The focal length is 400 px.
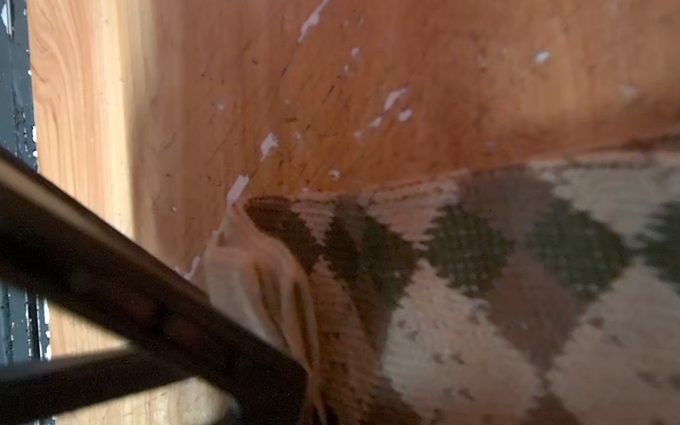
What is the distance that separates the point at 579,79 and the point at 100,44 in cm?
14.6

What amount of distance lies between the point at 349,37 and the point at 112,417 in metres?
0.152

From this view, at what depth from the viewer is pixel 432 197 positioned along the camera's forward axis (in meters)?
0.087

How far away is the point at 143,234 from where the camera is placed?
0.426 feet

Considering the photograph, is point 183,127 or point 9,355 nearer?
point 183,127

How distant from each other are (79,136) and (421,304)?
13.8 cm

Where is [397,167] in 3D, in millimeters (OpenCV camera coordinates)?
(12, -10, 91)

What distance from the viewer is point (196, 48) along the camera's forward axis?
0.374ft

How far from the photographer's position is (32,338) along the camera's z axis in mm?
174

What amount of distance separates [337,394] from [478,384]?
0.032m

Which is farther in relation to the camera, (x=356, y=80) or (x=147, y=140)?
(x=147, y=140)

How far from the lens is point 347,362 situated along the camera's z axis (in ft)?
0.313

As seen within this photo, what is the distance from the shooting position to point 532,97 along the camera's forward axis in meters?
0.080

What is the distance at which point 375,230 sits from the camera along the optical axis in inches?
3.65

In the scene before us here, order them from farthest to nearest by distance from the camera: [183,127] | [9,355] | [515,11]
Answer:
[9,355], [183,127], [515,11]

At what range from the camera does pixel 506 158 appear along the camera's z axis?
3.24 inches

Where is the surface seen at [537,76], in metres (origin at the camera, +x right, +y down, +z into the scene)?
(0.036, -0.024, 0.079)

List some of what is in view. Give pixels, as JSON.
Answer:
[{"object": "sock", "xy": [560, 336]}]
